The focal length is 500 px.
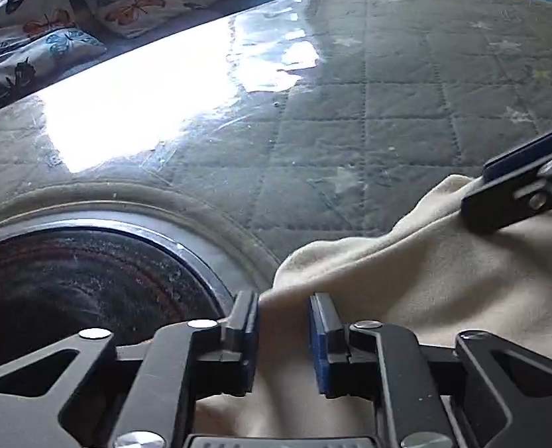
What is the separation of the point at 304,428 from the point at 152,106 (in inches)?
11.32

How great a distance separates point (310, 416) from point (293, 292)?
4.2 centimetres

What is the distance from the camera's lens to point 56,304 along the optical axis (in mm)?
221

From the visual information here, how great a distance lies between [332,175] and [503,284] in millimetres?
120

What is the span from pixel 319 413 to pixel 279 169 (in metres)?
0.160

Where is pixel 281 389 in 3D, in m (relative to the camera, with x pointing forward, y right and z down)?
(0.143, 0.002, 0.050)

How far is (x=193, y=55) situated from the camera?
16.90 inches

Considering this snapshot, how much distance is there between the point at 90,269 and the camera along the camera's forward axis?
23.6cm

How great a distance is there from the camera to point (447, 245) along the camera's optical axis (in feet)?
0.593

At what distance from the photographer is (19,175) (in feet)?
1.031

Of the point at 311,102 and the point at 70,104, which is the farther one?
the point at 70,104

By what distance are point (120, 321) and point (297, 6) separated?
1.379 feet

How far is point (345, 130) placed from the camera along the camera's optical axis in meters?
0.297

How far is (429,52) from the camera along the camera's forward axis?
0.369m

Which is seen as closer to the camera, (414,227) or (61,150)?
(414,227)

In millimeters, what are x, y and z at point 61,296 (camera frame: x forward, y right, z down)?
(224, -104, 37)

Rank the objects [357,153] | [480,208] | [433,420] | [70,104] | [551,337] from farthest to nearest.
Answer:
[70,104] → [357,153] → [480,208] → [551,337] → [433,420]

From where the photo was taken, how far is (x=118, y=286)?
0.741 ft

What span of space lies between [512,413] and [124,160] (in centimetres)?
28.3

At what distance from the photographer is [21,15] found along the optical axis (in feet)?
4.711

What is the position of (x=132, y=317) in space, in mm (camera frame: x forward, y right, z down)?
(211, -64, 42)

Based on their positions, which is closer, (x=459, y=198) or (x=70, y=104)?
(x=459, y=198)

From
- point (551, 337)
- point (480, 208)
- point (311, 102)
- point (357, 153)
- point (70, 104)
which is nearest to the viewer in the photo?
point (551, 337)
